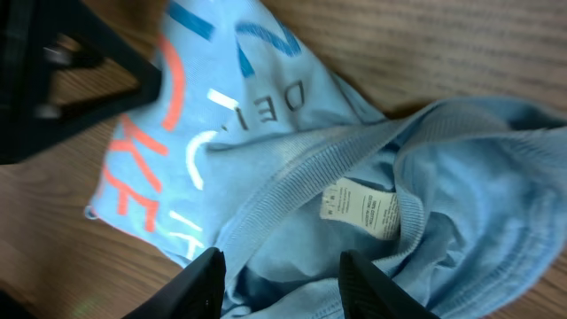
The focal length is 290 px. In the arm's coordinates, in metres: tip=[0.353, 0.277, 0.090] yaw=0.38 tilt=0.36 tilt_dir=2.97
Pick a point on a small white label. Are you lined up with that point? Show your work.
Small white label: pixel (357, 205)
Going straight down, the gripper lands at: (328, 177)
Error right in the image ≈ 0.019 m
Error up in the image ≈ -0.006 m
Image right, in the arm's axes = (cos(yaw), sin(yaw)) = (cos(0.38), sin(0.38)) = (0.929, 0.371)
Image up, in the arm's axes = (-sin(yaw), cos(yaw)) = (-0.371, 0.929)
Move = error right · image right + error up · image up = 0.019 · (0.929, 0.371) + (-0.006) · (-0.371, 0.929) = (0.020, 0.001) m
New position = tip + move = (0.353, 0.277) + (0.020, 0.001) = (0.373, 0.278) m
Length of the move = √(0.020² + 0.001²) = 0.02002 m
Lined up (within 0.02 m)? 0.02002 ≥ 0.02, so no
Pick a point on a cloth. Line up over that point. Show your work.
Cloth: pixel (257, 129)
Going straight down, the gripper lands at: (328, 177)
Error right in the image ≈ -0.035 m
Error up in the image ≈ 0.034 m
Image right, in the arm's axes = (cos(yaw), sin(yaw)) = (cos(0.38), sin(0.38)) = (0.929, 0.371)
Image up, in the arm's axes = (-sin(yaw), cos(yaw)) = (-0.371, 0.929)
Move = error right · image right + error up · image up = -0.035 · (0.929, 0.371) + 0.034 · (-0.371, 0.929) = (-0.045, 0.019) m
New position = tip + move = (0.353, 0.277) + (-0.045, 0.019) = (0.308, 0.296) m
Length of the move = √((-0.045)² + 0.019²) = 0.049 m
Already lined up (within 0.02 m)? 0.049 ≥ 0.02, so no
